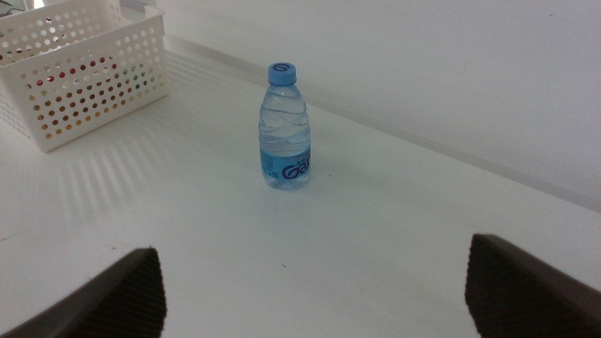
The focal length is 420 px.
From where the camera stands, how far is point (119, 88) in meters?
0.687

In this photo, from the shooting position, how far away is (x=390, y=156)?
63.2 centimetres

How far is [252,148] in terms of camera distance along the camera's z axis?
640mm

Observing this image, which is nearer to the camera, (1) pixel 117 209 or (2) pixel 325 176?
(1) pixel 117 209

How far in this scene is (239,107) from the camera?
2.404 feet

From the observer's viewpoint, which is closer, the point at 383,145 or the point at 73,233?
the point at 73,233

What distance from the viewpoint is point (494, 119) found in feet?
2.009

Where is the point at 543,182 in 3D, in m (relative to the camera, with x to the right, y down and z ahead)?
(0.360, 0.016, 0.615)

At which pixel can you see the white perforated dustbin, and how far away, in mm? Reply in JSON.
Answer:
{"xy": [84, 76], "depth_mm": 626}

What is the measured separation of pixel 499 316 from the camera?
0.099 metres

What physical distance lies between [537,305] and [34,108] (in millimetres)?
653

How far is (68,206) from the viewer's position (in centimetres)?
54.1

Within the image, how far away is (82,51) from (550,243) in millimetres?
665

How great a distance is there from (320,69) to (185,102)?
24.5cm

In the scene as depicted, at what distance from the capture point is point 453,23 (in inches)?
22.88

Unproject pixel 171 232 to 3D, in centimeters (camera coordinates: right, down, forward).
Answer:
(-14.6, 7.3, 50.7)

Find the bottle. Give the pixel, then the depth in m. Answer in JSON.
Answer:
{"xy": [285, 131], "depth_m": 0.511}

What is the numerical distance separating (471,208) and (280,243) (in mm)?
253
